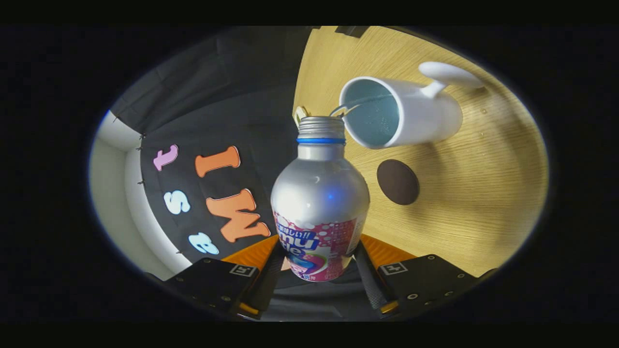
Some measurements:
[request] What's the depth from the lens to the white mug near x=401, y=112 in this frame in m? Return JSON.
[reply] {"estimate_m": 0.071}
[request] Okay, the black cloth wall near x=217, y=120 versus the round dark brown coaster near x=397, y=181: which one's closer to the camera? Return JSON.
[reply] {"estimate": "round dark brown coaster"}
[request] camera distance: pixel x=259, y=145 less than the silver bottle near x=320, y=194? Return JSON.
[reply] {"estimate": false}
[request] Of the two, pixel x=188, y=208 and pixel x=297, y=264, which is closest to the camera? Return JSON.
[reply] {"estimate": "pixel x=297, y=264"}
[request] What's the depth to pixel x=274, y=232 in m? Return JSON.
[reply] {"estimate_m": 0.753}
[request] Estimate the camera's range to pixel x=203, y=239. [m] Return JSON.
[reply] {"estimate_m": 0.658}
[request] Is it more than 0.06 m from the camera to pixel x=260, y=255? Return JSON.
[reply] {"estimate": true}
